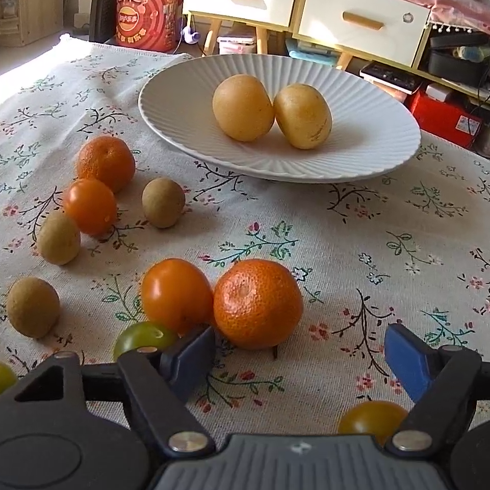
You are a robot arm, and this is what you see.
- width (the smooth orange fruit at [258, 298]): 1.4 inches
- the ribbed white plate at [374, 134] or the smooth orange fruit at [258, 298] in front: the smooth orange fruit
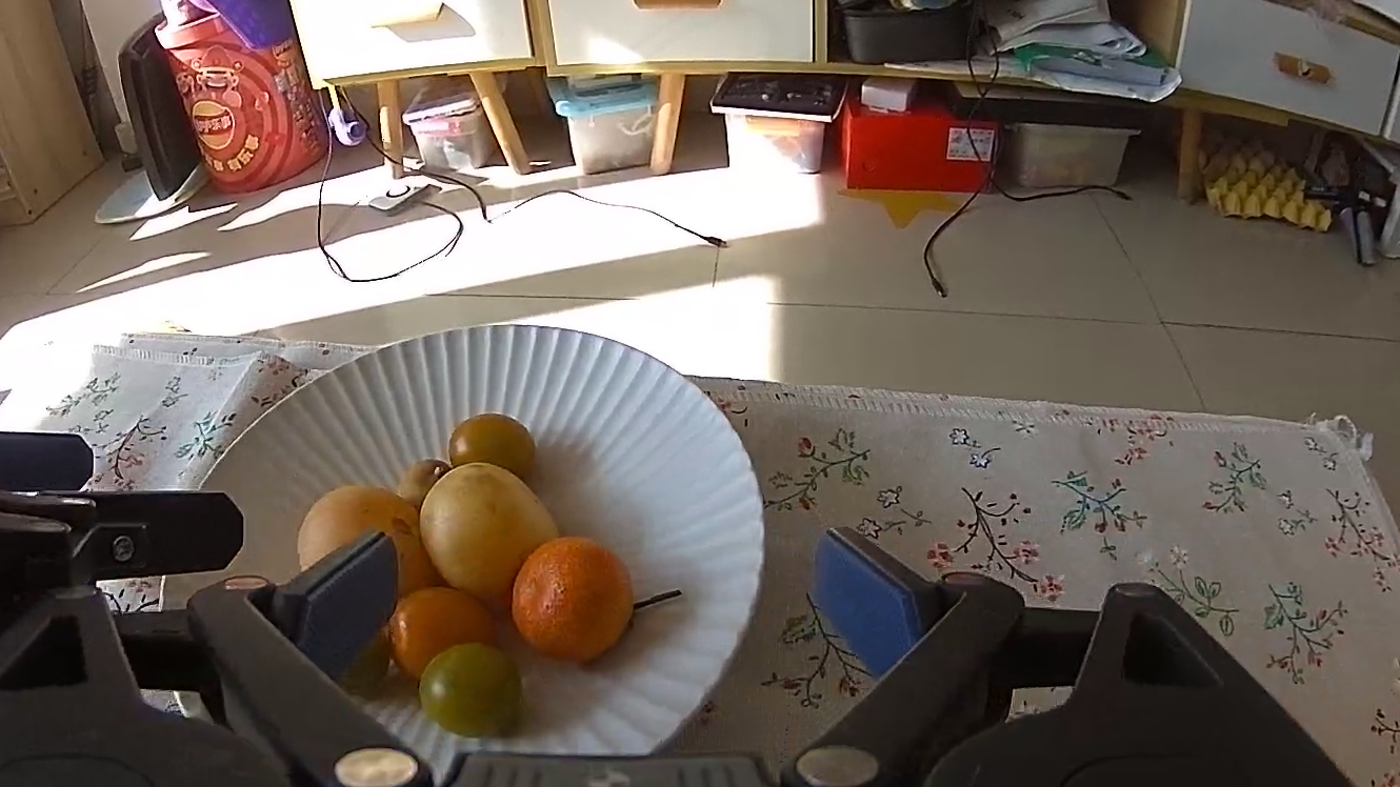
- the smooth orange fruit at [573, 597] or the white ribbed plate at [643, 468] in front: the smooth orange fruit
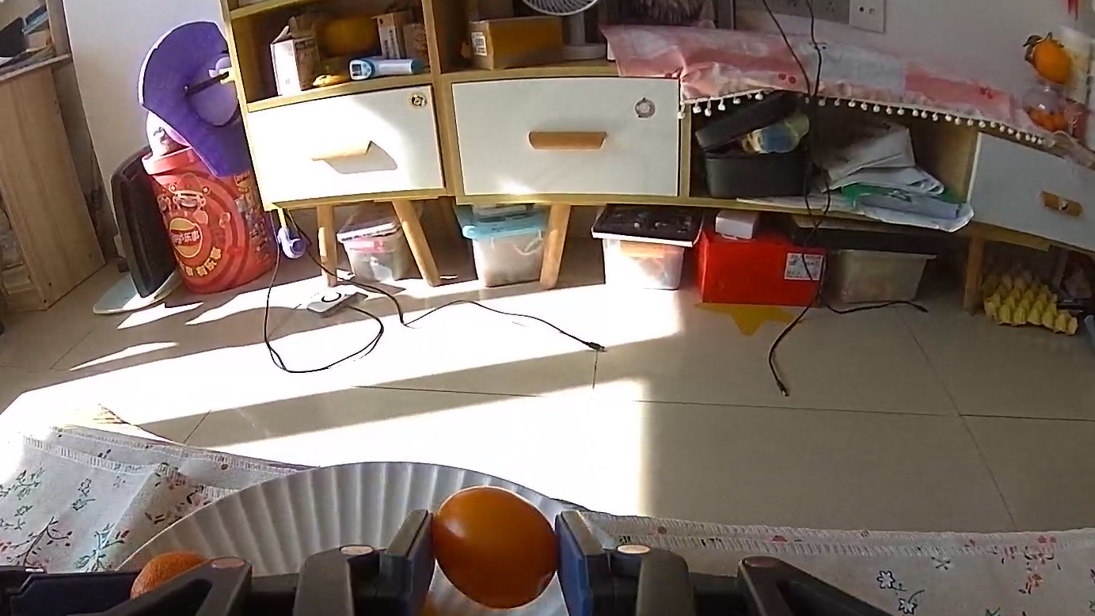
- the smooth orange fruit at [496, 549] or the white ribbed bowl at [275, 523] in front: the smooth orange fruit
